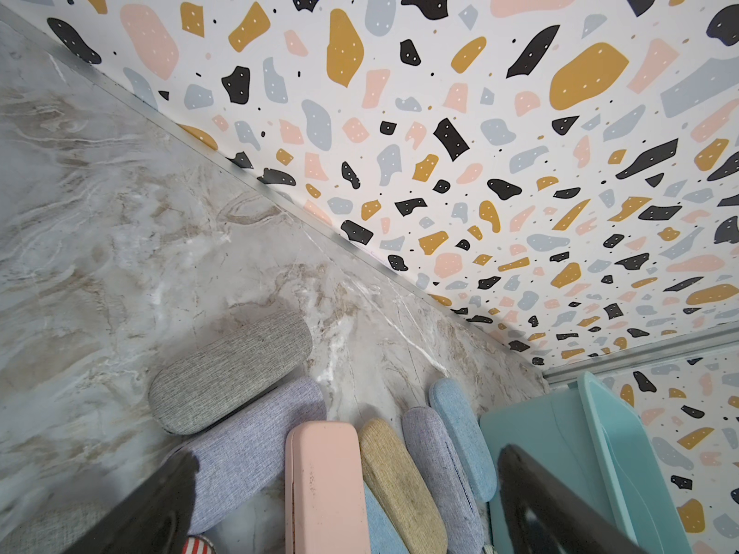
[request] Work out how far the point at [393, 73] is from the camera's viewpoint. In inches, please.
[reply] Depth: 13.4 in.
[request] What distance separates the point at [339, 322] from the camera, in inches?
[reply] It's about 16.3 in away.
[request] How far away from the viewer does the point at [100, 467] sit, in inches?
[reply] The depth is 8.0 in.
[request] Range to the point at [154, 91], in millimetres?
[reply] Somewhere near 354 mm.
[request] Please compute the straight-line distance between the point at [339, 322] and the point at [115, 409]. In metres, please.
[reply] Around 0.249 m, point to point.
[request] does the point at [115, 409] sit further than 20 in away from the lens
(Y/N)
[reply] N
